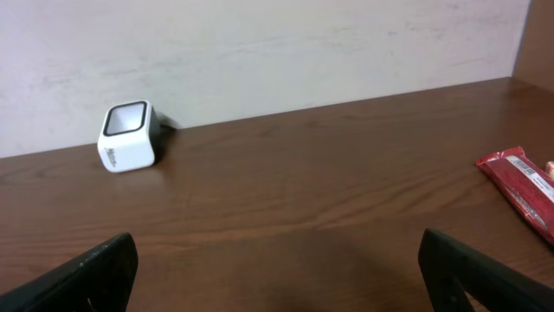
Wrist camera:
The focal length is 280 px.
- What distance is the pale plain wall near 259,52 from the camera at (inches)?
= 22.0
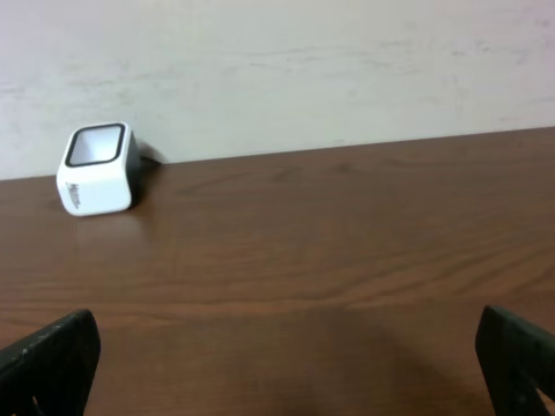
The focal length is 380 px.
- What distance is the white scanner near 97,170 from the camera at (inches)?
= 18.2
